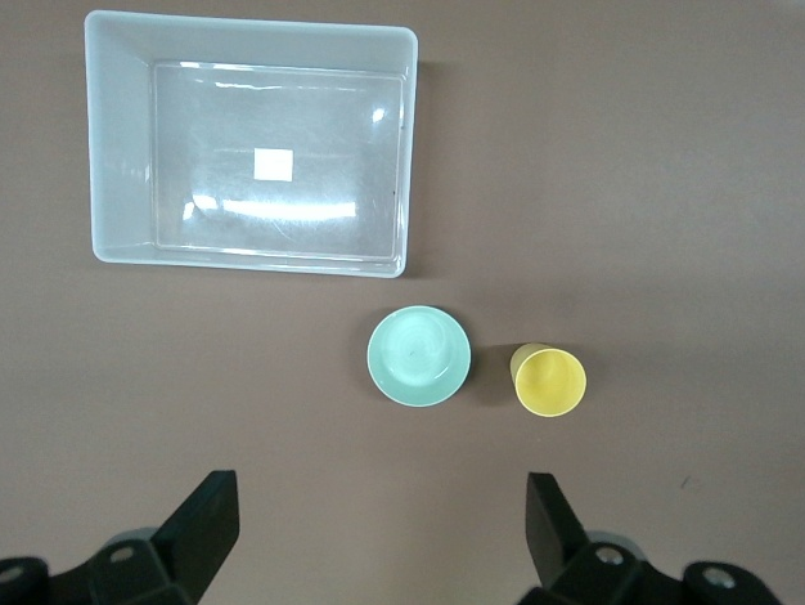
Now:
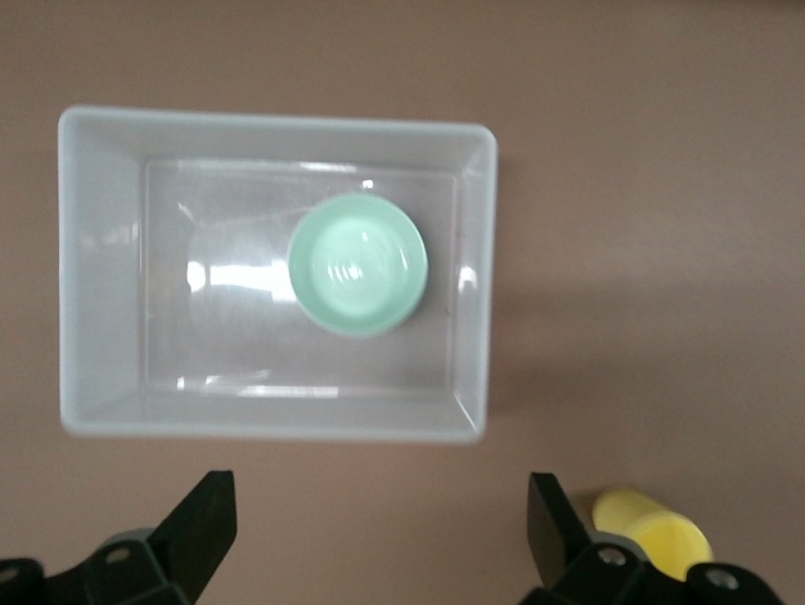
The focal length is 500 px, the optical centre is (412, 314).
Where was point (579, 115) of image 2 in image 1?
[507, 28]
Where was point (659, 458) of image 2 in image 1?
[565, 320]
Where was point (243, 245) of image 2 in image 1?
[232, 135]
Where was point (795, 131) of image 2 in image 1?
[695, 45]
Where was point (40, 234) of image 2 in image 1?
[75, 123]
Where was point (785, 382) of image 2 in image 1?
[675, 261]
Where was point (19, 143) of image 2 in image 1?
[56, 48]
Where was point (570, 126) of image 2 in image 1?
[499, 38]
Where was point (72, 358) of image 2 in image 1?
[102, 209]
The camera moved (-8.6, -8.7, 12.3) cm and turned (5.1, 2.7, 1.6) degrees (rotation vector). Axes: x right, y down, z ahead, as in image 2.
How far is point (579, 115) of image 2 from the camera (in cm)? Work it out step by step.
Same point in image 1: (507, 28)
Lens distortion: small
With the camera's turn undone = (507, 28) rotated by (-5.1, -2.7, -1.6) degrees = (472, 84)
Shift in x = 472 − 579 = -107 px
Pixels from centre = 472 − 412 = 60 px
Depth = (focal length × move right − pixels from centre × move ahead) / shift = (500 × (-8.6) − 60 × 12.3) / (-107) = (-4300 − 738) / (-107) = -5038 / (-107) = 47.1 cm
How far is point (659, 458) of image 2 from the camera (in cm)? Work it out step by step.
Same point in image 1: (565, 320)
Lens distortion: small
With the camera's turn undone = (565, 320) rotated by (-5.1, -2.7, -1.6) degrees = (541, 360)
Shift in x = 541 − 659 = -118 px
Pixels from centre = 541 − 412 = 129 px
Depth = (focal length × move right − pixels from centre × move ahead) / shift = (500 × (-8.6) − 129 × 12.3) / (-118) = (-4300 − 1586.7) / (-118) = -5886.7 / (-118) = 49.9 cm
